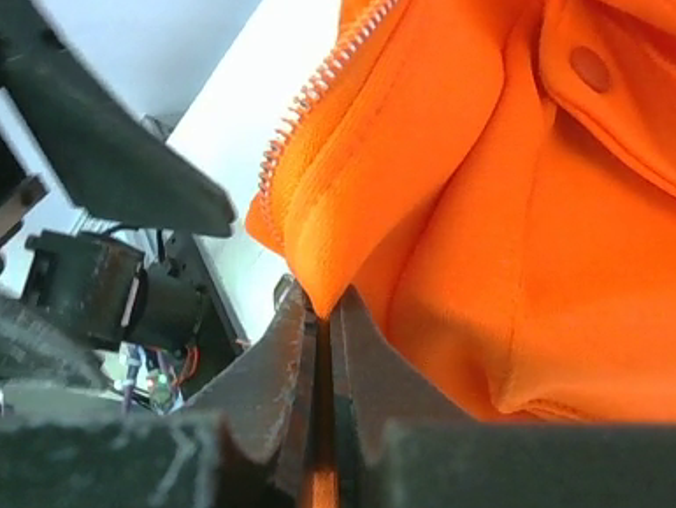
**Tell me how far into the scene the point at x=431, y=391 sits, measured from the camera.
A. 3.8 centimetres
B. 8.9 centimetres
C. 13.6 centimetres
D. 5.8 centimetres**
B

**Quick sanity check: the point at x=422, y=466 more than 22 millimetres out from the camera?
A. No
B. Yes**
B

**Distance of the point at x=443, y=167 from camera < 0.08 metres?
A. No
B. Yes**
A

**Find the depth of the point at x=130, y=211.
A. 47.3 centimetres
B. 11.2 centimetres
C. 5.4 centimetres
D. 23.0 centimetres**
D

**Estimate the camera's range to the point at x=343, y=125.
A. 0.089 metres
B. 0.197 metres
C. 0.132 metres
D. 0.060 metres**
C

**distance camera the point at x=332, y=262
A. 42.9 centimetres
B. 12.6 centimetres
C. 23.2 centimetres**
B

